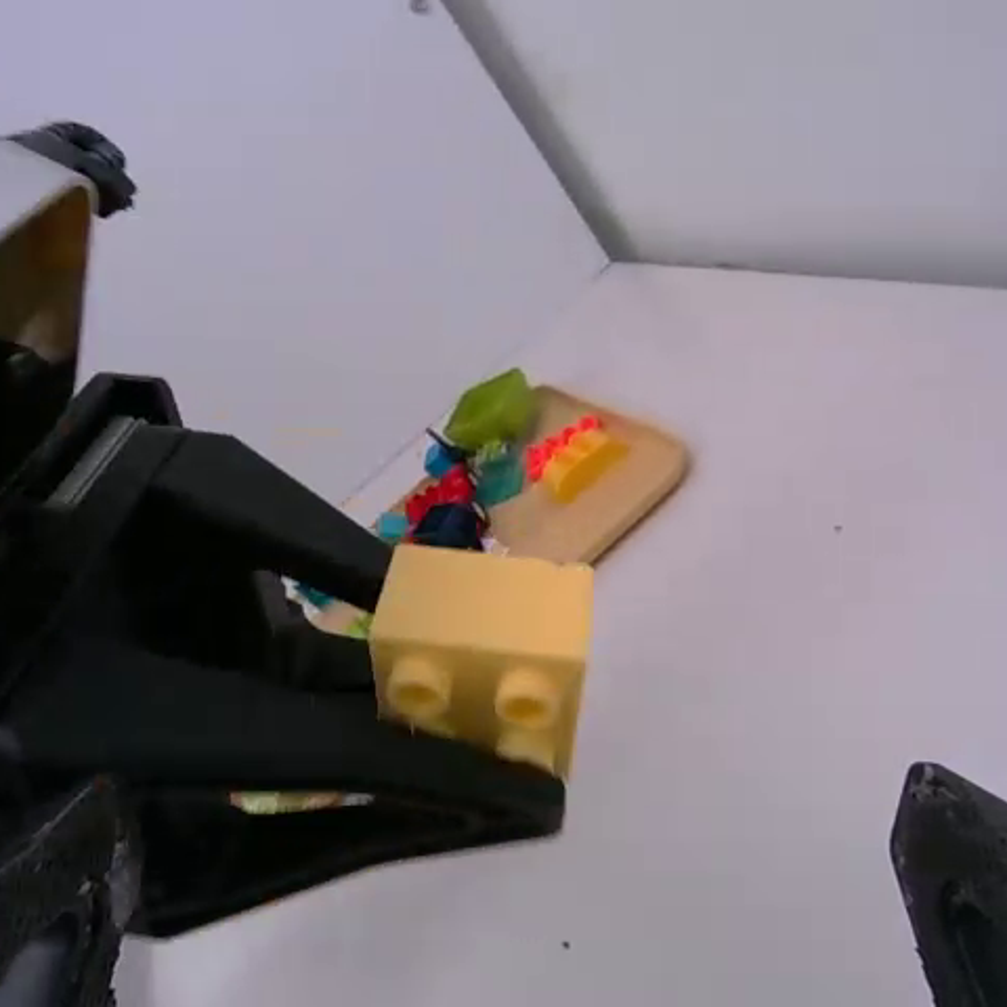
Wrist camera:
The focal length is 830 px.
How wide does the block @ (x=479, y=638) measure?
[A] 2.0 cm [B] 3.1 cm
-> [B] 3.1 cm
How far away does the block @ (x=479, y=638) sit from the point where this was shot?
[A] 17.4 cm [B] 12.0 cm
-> [B] 12.0 cm
